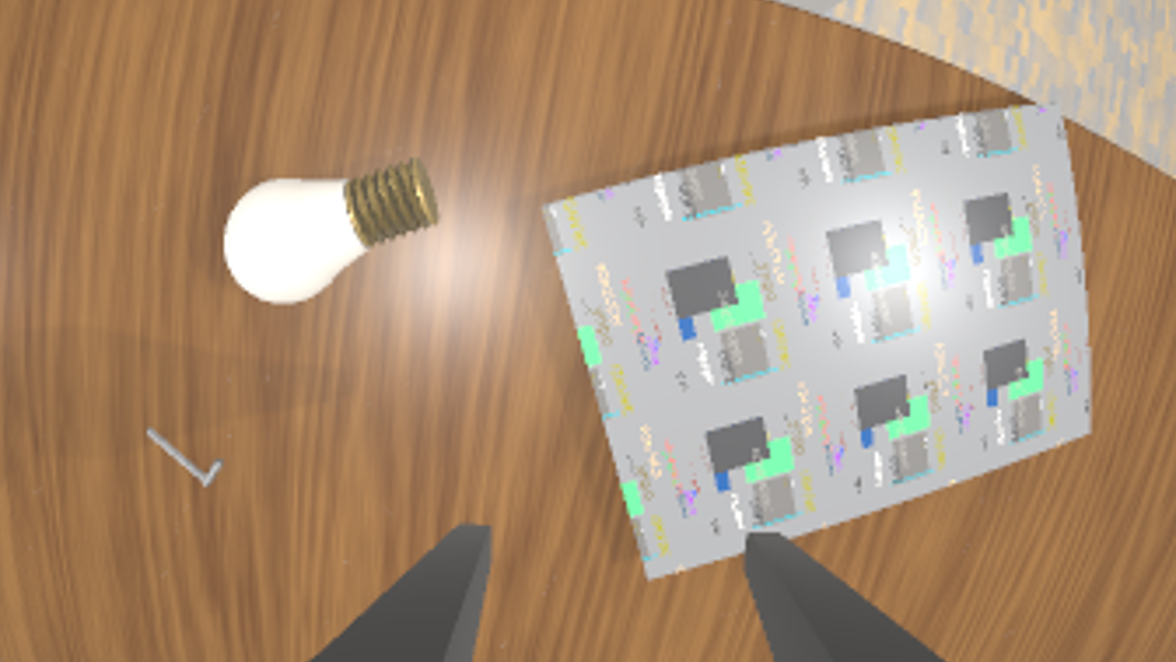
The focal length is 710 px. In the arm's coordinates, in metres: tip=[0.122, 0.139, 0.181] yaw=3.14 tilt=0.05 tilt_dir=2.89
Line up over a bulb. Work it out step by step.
Bulb: pixel (320, 229)
Going straight down, the gripper lands at: (583, 373)
Offset right in the image ≈ -0.090 m
Offset up in the image ≈ 0.057 m
Image right, in the arm's axes = (cos(yaw), sin(yaw)) = (cos(3.14), sin(3.14)) = (-1.000, 0.002)
Image up, in the arm's axes = (-sin(yaw), cos(yaw)) = (-0.002, -1.000)
Move = offset right * image right + offset up * image up = -0.090 * (-1.000, 0.002) + 0.057 * (-0.002, -1.000) = (0.090, -0.057) m
Goal = tip + move = (0.122, 0.139) + (0.090, -0.057) = (0.212, 0.082) m
Length of the move = sqrt(0.090^2 + (-0.057)^2) = 0.107 m
Already lined up (within 0.02 m)? 0.107 >= 0.02, so no
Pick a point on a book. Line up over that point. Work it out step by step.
Book: pixel (831, 323)
Going straight down, the gripper lands at: (583, 373)
Offset right in the image ≈ 0.092 m
Offset up in the image ≈ 0.026 m
Image right, in the arm's axes = (cos(yaw), sin(yaw)) = (cos(3.14), sin(3.14)) = (-1.000, 0.002)
Image up, in the arm's axes = (-sin(yaw), cos(yaw)) = (-0.002, -1.000)
Move = offset right * image right + offset up * image up = 0.092 * (-1.000, 0.002) + 0.026 * (-0.002, -1.000) = (-0.092, -0.026) m
Goal = tip + move = (0.122, 0.139) + (-0.092, -0.026) = (0.030, 0.113) m
Length of the move = sqrt((-0.092)^2 + (-0.026)^2) = 0.096 m
Already lined up (within 0.02 m)? 0.096 >= 0.02, so no
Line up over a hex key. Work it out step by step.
Hex key: pixel (183, 460)
Going straight down, the gripper lands at: (583, 373)
Offset right in the image ≈ -0.172 m
Offset up in the image ≈ -0.039 m
Image right, in the arm's axes = (cos(yaw), sin(yaw)) = (cos(3.14), sin(3.14)) = (-1.000, 0.002)
Image up, in the arm's axes = (-sin(yaw), cos(yaw)) = (-0.002, -1.000)
Move = offset right * image right + offset up * image up = -0.172 * (-1.000, 0.002) + (-0.039) * (-0.002, -1.000) = (0.172, 0.039) m
Goal = tip + move = (0.122, 0.139) + (0.172, 0.039) = (0.294, 0.178) m
Length of the move = sqrt(0.172^2 + 0.039^2) = 0.176 m
Already lined up (within 0.02 m)? 0.176 >= 0.02, so no
